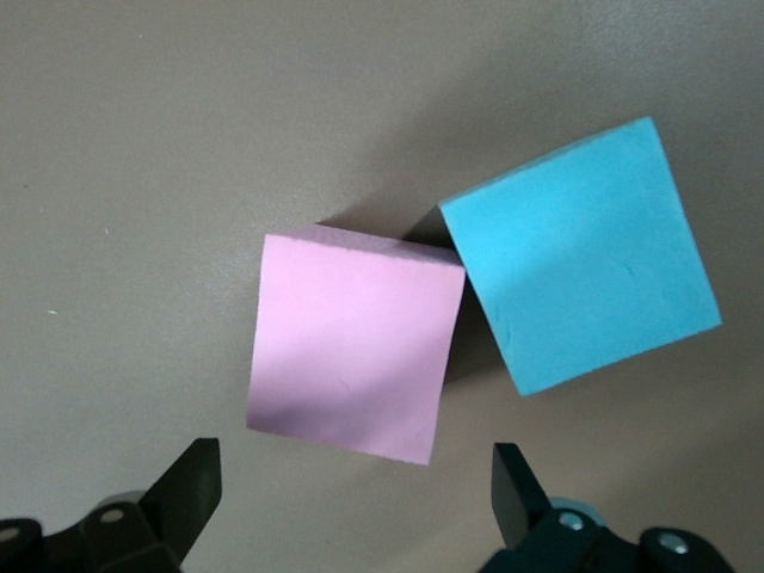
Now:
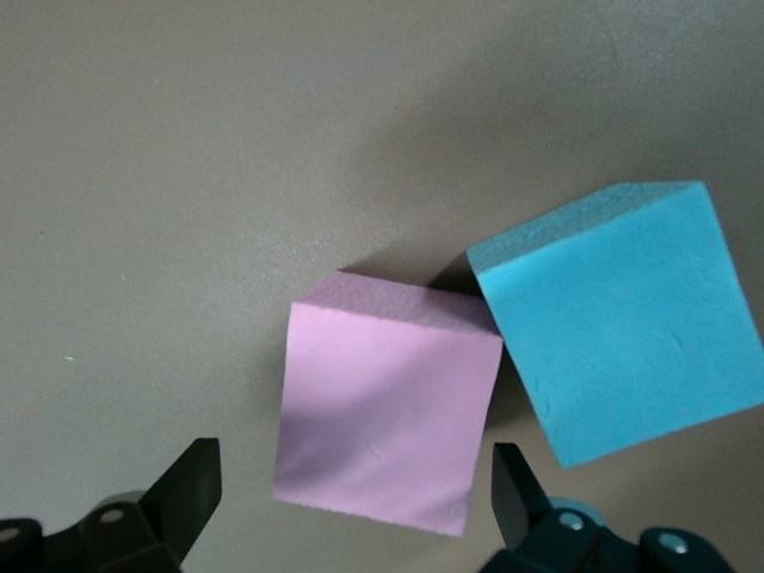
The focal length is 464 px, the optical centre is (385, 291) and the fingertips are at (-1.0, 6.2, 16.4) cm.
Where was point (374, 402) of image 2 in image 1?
[343, 333]
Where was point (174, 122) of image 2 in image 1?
[159, 76]
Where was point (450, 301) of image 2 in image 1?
[421, 248]
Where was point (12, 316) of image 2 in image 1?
out of view
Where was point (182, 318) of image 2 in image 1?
[164, 271]
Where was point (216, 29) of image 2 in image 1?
out of view
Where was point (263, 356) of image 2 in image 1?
[243, 308]
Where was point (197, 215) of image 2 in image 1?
[179, 170]
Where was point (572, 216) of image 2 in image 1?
[536, 162]
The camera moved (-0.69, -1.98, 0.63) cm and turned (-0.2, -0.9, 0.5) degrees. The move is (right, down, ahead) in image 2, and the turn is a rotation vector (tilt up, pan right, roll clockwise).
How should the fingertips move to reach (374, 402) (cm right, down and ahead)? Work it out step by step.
Match in image 1: (343, 333)
Lens distortion: small
Without the rotation = (343, 333) rotated by (0.2, 0.9, -0.5) degrees = (351, 332)
Disparity in y = 332 - 402 = -70 px
Pixels from centre = 332 - 291 = 41 px
Depth = (focal length · move down - pixels from centre · move ahead) / disparity = (464 · (-1.98) - 41 · 0.63) / (-70) = (-918.72 - 25.83) / (-70) = -944.55 / (-70) = 13.5 cm
Right of the camera = (x - centre x) · depth / focal length = (374 - 385) · 13.5 / 464 = -0.3 cm
Down from the camera = (y - centre y) · depth / focal length = (402 - 291) · 13.5 / 464 = 3.2 cm
Offset = (right, down, depth) - fingertips = (-0.3, 3.2, 13.5) - (-1.0, 6.2, 16.4) = (0.7, -3.0, -2.9) cm
Between the fingers? no
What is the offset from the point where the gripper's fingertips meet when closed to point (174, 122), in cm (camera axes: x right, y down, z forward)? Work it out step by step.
Match in image 1: (159, 76)
Lens distortion: small
Without the rotation = (159, 76) rotated by (0.2, 0.9, -0.5) degrees = (166, 78)
Disparity in y = 78 - 122 = -44 px
Pixels from centre = 78 - 291 = -213 px
Depth = (focal length · move down - pixels from centre · move ahead) / disparity = (464 · (-1.98) - (-213) · 0.63) / (-44) = (-918.72 - (-134.19)) / (-44) = -784.53 / (-44) = 17.8 cm
Right of the camera ≈ -8.2 cm
Down from the camera ≈ -6.6 cm
Offset = (right, down, depth) - fingertips = (-8.2, -6.6, 17.8) - (-1.0, 6.2, 16.4) = (-7.2, -12.8, 1.4) cm
Between the fingers? no
